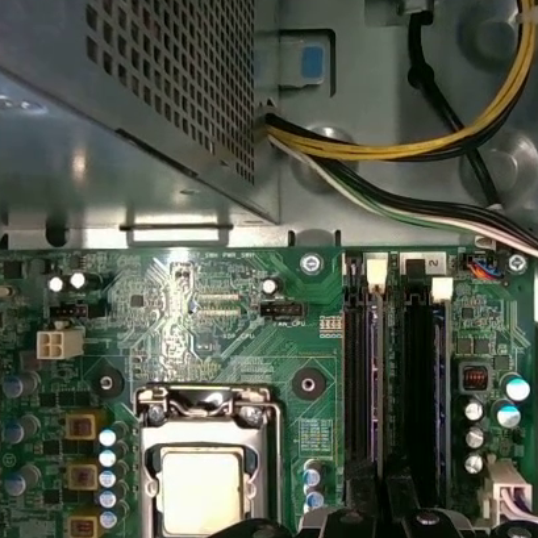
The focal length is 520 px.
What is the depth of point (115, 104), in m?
0.074
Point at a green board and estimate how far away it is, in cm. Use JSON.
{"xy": [169, 328], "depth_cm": 19.0}
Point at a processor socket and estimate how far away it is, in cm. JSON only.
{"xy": [209, 438], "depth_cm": 18.3}
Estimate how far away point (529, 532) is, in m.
0.106
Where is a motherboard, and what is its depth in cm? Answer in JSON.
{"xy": [136, 400], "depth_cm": 18.7}
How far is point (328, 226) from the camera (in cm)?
19.6
